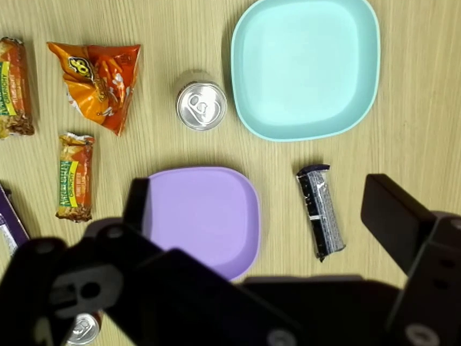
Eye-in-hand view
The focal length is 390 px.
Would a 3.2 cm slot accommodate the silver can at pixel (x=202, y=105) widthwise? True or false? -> false
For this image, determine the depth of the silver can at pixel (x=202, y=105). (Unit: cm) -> ~42.2 cm
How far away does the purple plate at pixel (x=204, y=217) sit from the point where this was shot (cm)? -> ~57.7 cm
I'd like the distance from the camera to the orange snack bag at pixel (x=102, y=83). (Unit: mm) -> ~458 mm
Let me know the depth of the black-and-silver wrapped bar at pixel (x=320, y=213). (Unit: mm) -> ~571 mm
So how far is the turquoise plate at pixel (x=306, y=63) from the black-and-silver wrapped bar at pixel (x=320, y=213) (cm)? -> ~21.5 cm
